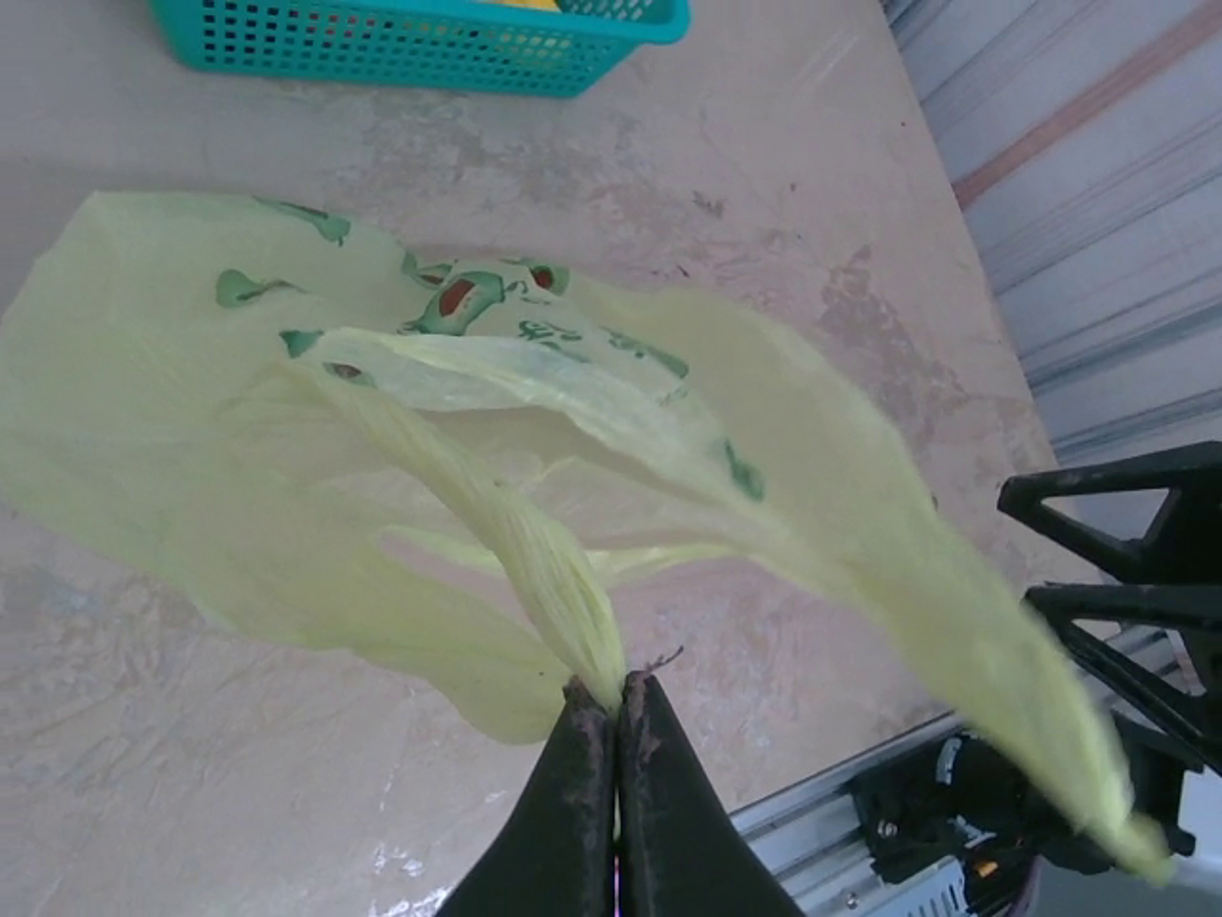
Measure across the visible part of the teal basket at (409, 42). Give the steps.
Physical size ≈ 28.7 cm
Opposite edges: (174, 48), (634, 48)
Apparent size = 634 − 174 = 460 px
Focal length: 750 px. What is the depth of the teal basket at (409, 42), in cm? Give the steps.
Distance from the camera = focal length × physical size ÷ apparent size = 750 × 28.7 ÷ 460 = 46.8 cm
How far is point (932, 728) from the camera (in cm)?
54.9
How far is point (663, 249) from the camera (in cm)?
57.3
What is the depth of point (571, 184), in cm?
55.4
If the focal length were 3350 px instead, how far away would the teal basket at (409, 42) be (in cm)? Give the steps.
Distance from the camera = focal length × physical size ÷ apparent size = 3350 × 28.7 ÷ 460 = 209.0 cm
